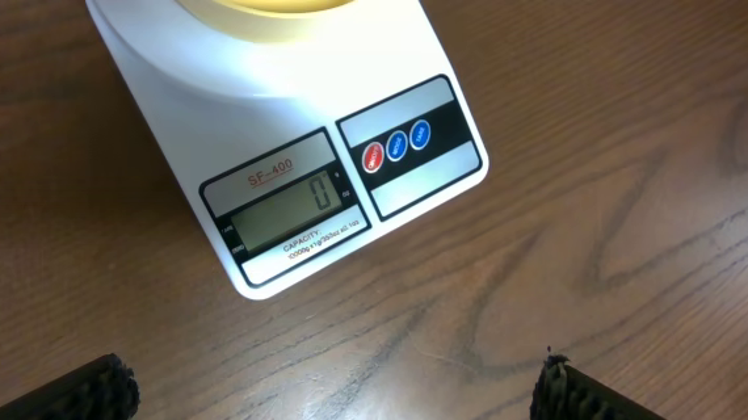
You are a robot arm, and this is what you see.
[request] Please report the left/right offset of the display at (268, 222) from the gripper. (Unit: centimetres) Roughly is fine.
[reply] Left 3 centimetres.
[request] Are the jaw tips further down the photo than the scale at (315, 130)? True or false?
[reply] True.
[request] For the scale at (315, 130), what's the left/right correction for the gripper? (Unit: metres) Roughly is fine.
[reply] Left 0.01 metres.
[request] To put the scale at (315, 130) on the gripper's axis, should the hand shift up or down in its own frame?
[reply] Up.
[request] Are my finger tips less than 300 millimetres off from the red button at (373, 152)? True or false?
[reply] True.
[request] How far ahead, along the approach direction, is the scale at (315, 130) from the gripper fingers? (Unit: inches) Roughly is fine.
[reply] 5 inches.
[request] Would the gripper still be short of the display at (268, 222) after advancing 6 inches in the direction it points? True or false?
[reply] False.
